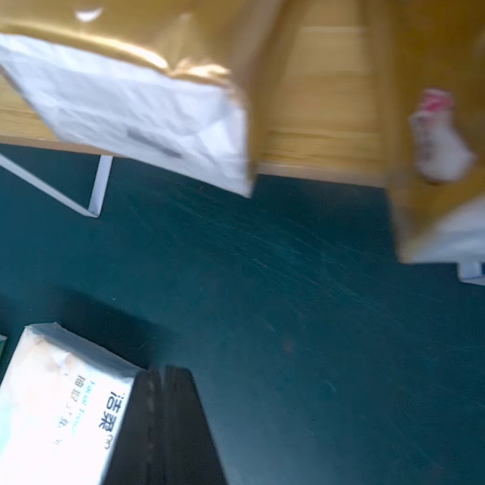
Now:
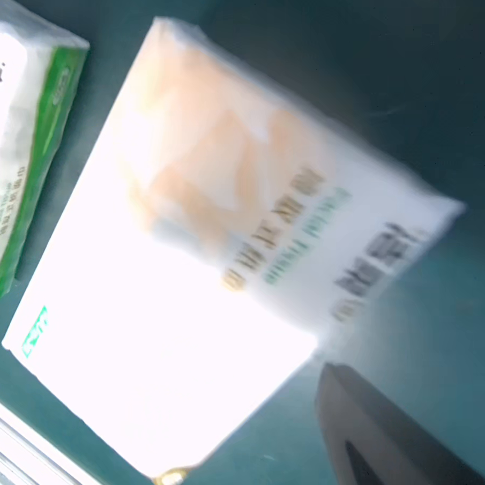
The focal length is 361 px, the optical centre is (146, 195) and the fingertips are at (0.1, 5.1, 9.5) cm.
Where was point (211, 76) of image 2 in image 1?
[43, 347]
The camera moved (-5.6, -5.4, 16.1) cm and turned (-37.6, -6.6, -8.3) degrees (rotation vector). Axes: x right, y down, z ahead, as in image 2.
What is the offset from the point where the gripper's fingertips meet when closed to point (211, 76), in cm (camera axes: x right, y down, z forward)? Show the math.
In image 1: (43, 347)
Lens distortion: small
With the camera's turn undone = (43, 347) rotated by (37.6, 6.6, 8.3) degrees = (88, 87)
Parallax in x = 88 - 211 = -123 px
Pixels from centre = 88 - 146 = -58 px
Depth = (focal length × move right - pixels from centre × move ahead) / parallax = (361 × (-5.6) - (-58) × 16.1) / (-123) = (-2021.6 - (-933.8)) / (-123) = -1087.8 / (-123) = 8.8 cm
Right of the camera ≈ 1.6 cm
Down from the camera ≈ -2.7 cm
Offset = (right, down, depth) - fingertips = (1.6, -2.7, 8.8) - (0.1, 5.1, 9.5) = (1.5, -7.8, -0.7) cm
Would closing now pinch that exact spot? no
